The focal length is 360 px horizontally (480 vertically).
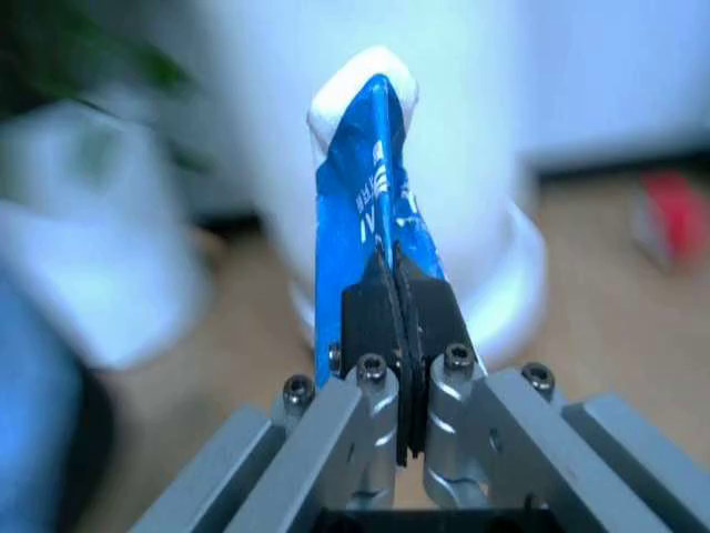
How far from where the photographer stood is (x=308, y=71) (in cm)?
34.3

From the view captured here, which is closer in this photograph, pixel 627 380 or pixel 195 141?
pixel 627 380

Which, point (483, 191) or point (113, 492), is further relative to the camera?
point (113, 492)

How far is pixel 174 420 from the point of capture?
23.97 inches

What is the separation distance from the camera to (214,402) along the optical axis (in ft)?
2.002

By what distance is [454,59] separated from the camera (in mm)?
368

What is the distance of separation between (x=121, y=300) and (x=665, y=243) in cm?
103.8

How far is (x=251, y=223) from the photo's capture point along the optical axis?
43.41 inches

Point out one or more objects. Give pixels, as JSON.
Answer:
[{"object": "blue-white packet", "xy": [367, 190]}]

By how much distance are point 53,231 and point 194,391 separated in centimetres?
38.8

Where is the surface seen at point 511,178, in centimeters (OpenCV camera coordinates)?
(21.4, -9.1, 48.1)

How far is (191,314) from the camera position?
0.832 metres

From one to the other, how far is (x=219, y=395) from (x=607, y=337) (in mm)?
597

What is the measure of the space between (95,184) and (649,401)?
965mm

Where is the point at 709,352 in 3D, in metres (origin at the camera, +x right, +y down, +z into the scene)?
(0.420, 0.075, 0.419)

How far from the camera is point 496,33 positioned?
0.390 metres

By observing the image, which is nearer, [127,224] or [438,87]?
[438,87]

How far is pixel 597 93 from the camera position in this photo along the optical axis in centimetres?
73.1
